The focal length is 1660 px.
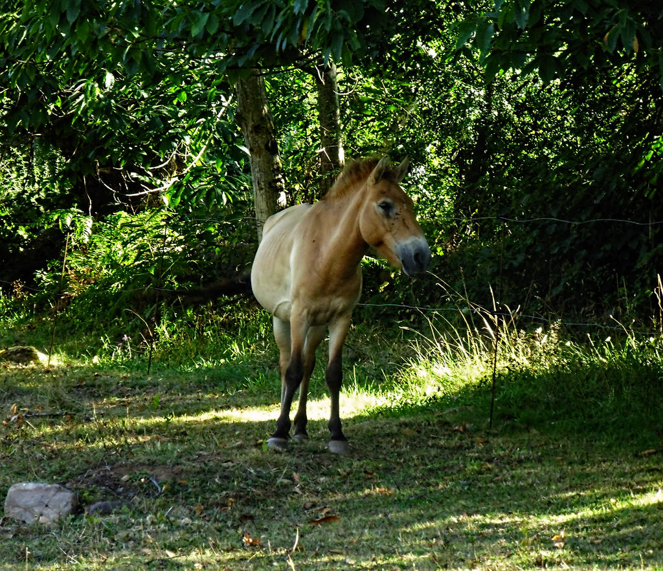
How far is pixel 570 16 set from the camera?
9.89m

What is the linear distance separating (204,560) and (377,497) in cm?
235

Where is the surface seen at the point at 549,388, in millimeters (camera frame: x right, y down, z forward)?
(1966, 929, 15016)

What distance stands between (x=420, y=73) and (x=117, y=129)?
12.6 feet

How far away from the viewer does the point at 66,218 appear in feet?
92.7

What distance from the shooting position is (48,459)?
12031 millimetres

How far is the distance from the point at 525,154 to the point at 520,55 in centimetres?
1168

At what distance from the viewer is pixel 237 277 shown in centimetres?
1947

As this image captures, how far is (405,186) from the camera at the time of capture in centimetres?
2262

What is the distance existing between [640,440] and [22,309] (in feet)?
55.0

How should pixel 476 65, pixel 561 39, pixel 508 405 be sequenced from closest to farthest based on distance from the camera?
pixel 561 39 → pixel 508 405 → pixel 476 65

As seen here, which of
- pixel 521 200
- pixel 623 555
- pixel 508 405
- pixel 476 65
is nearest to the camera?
pixel 623 555

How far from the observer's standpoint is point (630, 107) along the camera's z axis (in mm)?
19391

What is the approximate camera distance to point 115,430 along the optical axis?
45.4 ft

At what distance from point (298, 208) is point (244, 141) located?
11031mm

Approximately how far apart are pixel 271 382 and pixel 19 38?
221 inches

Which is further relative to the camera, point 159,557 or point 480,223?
point 480,223

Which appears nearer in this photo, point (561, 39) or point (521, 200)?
point (561, 39)

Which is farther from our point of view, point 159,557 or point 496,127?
point 496,127

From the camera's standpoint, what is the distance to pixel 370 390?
16937 millimetres

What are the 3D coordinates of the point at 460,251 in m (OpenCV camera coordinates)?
(1.58, -0.41, 20.37)

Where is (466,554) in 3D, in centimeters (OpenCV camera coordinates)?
(69, 138, 854)

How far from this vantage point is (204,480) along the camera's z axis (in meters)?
11.1
